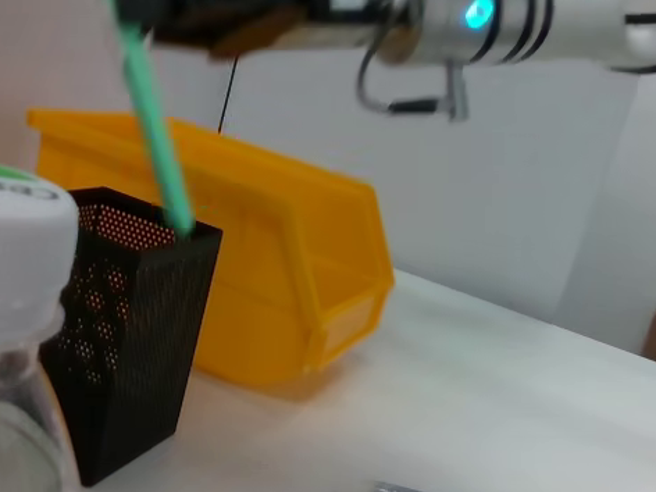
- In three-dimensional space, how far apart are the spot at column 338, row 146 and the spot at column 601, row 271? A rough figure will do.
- around 1798 mm
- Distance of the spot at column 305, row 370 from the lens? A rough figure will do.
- around 473 mm
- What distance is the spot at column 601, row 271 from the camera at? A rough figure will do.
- around 2492 mm
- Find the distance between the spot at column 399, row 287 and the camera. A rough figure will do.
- around 796 mm
